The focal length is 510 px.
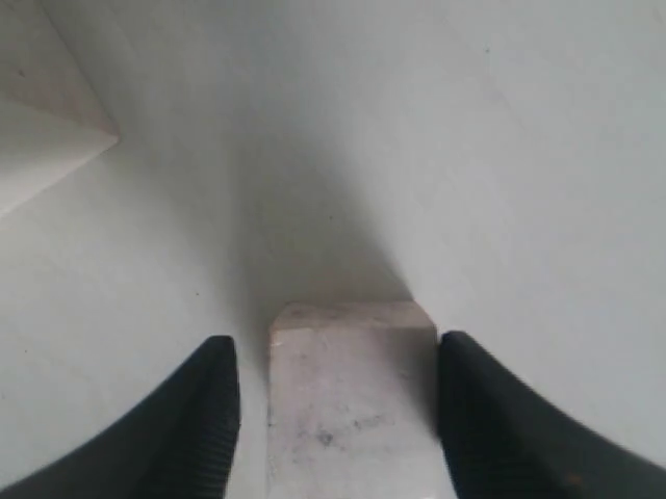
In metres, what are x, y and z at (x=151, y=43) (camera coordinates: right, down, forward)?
(-0.053, -0.055, 0.153)

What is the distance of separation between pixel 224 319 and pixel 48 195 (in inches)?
2.56

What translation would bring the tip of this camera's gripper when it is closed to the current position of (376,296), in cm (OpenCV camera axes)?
(1.2, -1.4, 3.4)

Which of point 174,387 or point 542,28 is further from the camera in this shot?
point 542,28

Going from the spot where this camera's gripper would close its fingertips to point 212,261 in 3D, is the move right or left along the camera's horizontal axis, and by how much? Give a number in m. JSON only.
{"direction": "left", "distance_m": 0.037}

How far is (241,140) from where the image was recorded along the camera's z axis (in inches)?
6.01

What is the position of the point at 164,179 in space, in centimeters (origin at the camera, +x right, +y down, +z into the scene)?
(-5.0, -1.5, 15.4)

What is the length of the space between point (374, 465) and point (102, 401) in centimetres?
9.2

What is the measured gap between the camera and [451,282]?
15.3 cm

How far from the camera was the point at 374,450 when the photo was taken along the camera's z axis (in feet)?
0.374

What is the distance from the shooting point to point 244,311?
156mm

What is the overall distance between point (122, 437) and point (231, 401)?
3.5 cm

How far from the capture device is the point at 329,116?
0.496 feet

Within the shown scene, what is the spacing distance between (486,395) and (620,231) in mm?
90

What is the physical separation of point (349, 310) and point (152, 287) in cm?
6.2

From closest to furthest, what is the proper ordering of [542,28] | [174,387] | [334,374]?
[174,387]
[334,374]
[542,28]

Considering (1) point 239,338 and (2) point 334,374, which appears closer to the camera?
(2) point 334,374

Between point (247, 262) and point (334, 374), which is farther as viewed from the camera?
point (247, 262)

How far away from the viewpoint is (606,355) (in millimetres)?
154

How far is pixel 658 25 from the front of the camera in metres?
0.147

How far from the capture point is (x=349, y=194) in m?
0.152

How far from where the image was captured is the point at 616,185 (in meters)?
0.150

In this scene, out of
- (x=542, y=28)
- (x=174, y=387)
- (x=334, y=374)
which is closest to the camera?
(x=174, y=387)

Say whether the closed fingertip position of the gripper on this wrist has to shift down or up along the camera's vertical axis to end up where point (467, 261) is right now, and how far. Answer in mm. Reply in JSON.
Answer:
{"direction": "up", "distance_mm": 25}

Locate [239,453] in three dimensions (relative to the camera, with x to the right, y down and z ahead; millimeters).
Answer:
(-28, 69, 159)

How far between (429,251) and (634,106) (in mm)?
71

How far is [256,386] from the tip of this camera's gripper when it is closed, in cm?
4.7
